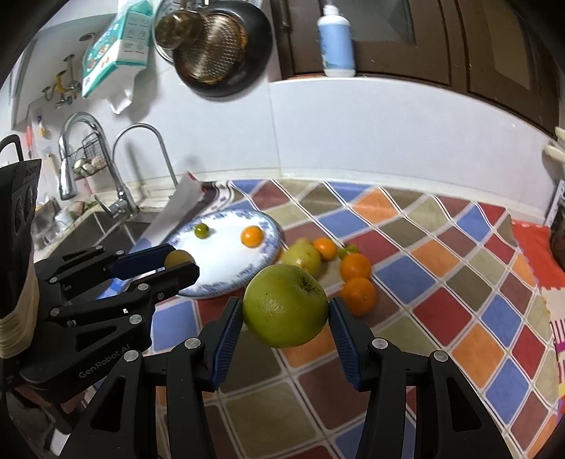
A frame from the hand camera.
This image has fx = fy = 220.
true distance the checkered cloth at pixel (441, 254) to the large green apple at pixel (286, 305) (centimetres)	31
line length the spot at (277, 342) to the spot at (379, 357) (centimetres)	6
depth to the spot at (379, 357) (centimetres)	7
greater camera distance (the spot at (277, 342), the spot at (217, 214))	spot at (217, 214)
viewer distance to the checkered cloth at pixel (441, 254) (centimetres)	28
